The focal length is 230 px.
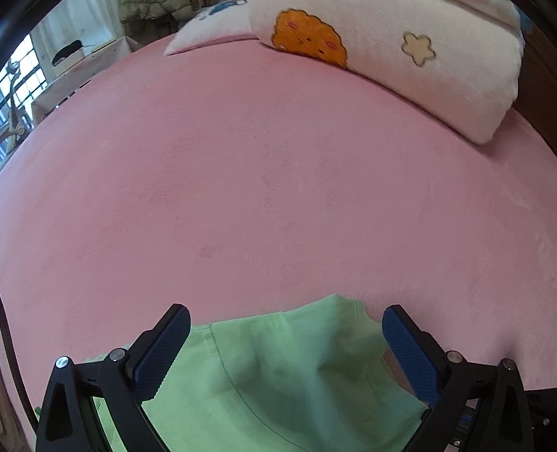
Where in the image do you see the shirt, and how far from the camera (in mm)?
(285, 381), 113 mm

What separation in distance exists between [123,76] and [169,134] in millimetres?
406

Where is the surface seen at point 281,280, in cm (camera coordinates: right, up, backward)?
(0.2, -3.6, -14.8)

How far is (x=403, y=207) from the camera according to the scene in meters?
0.178

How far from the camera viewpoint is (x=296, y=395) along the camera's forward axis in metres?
0.109

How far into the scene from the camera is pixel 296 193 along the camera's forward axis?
7.25 inches

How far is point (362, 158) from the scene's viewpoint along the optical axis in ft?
0.679

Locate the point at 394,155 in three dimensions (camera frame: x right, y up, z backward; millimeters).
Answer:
(120, 76, -211)

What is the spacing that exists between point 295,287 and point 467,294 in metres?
0.145

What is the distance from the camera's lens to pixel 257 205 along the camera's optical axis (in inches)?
7.03

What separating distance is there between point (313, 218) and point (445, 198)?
5.54 inches

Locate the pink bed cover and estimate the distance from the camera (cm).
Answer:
[285,175], 19.4 cm

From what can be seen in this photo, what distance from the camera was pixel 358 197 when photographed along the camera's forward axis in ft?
0.597

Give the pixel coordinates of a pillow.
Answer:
[210, 30]

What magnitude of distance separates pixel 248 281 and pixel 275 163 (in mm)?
108

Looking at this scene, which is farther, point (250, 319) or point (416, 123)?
point (416, 123)

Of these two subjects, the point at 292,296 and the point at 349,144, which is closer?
the point at 292,296

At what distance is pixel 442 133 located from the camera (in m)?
0.240

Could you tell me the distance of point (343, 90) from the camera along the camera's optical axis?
10.88 inches

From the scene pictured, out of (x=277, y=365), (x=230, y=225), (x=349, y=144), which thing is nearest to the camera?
(x=277, y=365)
